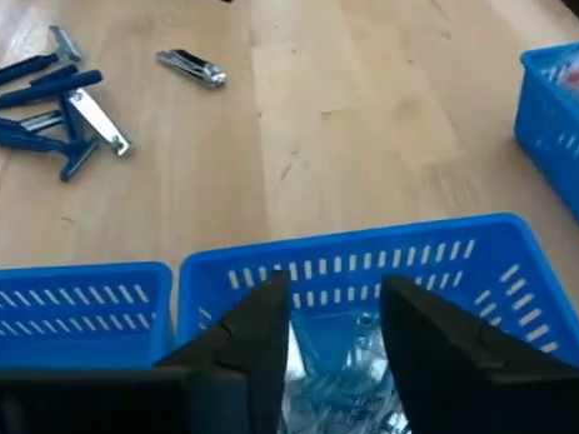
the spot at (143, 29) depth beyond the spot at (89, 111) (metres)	0.08
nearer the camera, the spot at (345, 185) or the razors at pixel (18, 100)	spot at (345, 185)
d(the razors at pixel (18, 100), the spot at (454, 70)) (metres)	0.36
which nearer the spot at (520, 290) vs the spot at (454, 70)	spot at (520, 290)
